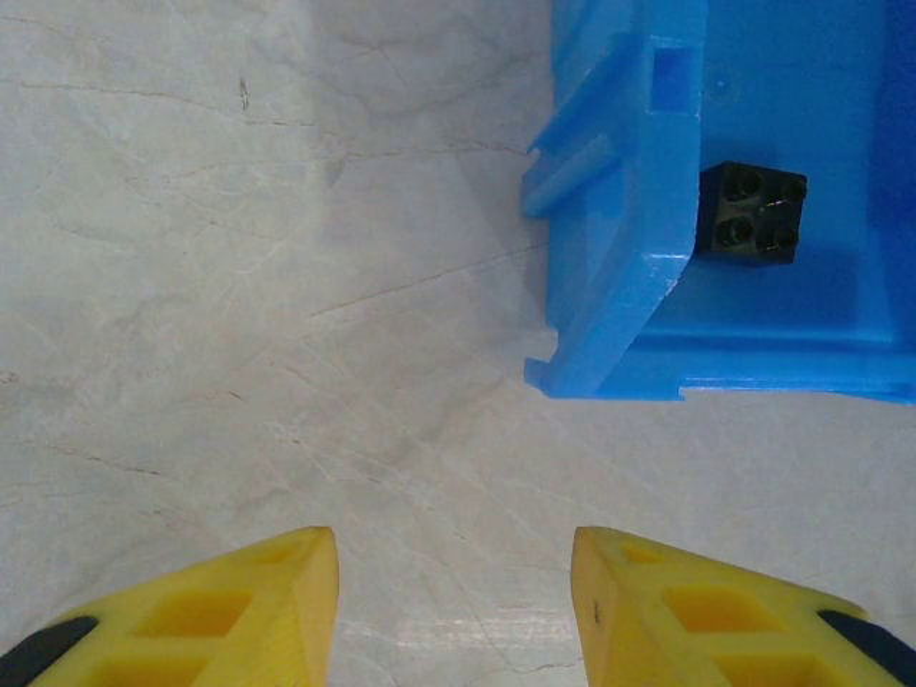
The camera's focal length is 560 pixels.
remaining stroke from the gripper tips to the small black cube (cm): 12.2
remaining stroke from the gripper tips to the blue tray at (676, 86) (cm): 4.1
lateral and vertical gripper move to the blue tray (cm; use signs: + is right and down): 3.9, -7.0
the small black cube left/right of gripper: right
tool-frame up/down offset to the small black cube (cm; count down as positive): -2.7
